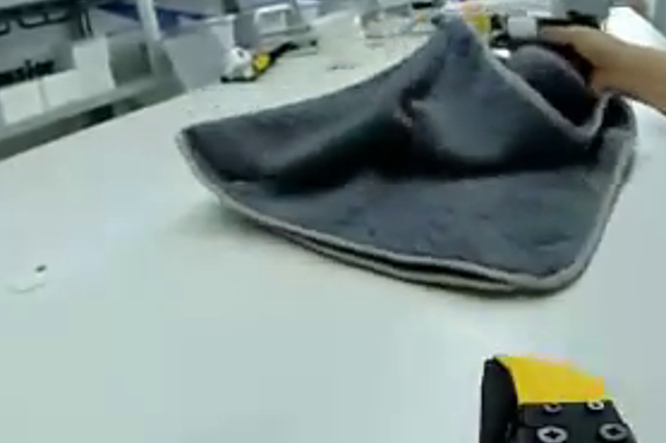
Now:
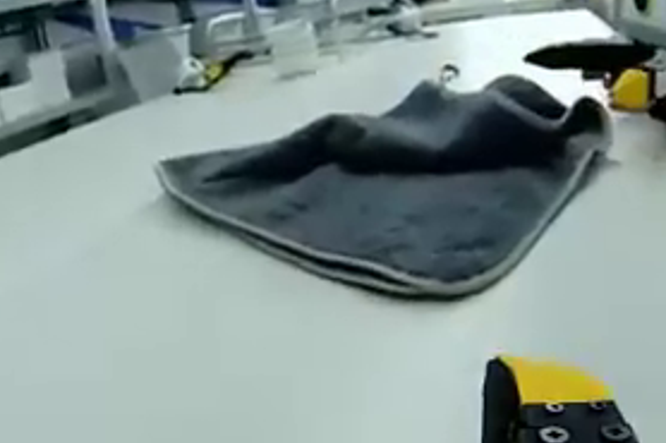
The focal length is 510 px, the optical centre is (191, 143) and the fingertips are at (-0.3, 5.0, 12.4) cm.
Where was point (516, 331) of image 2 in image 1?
[571, 330]
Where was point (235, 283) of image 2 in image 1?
[275, 278]
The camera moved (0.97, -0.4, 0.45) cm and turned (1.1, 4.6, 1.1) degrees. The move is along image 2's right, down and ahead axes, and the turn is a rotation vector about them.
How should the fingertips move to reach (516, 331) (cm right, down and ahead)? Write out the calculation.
Match in image 1: (571, 330)
Lens distortion: too large to triangulate
Depth ≈ 19.0 cm
Right of the camera ≈ 15.1 cm
Down from the camera ≈ 8.8 cm
From the fingertips = (right, down, depth) - fingertips = (15.1, 8.8, 19.0) - (-0.3, 5.0, 12.4) = (15.4, 3.8, 6.6) cm
Between the fingers? no
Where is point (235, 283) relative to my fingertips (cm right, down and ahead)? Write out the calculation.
Match in image 1: (275, 278)
Lens distortion: too large to triangulate
Depth ≈ 31.5 cm
Right of the camera ≈ 2.8 cm
Down from the camera ≈ 8.9 cm
From the fingertips = (right, down, depth) - fingertips = (2.8, 8.9, 31.5) - (-0.3, 5.0, 12.4) = (3.1, 3.9, 19.1) cm
Between the fingers? no
